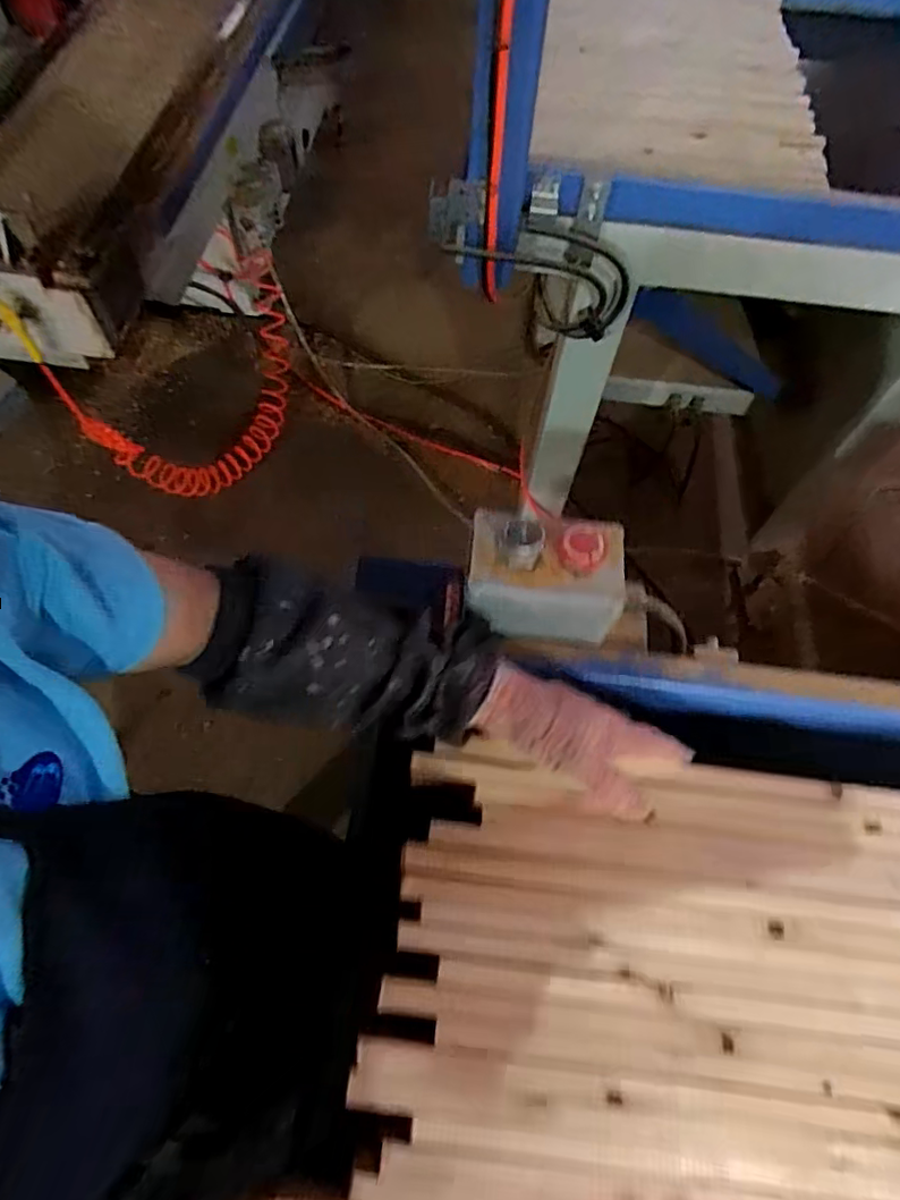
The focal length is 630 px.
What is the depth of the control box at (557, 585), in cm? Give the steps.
Edge pixels: (467, 580), (626, 580)
Actual size ≈ 13.3 cm
Size in pixels = 626 - 467 = 159 px
Depth = focal length × actual size / size in pixels = 630 × 13.3 / 159 = 52.7 cm
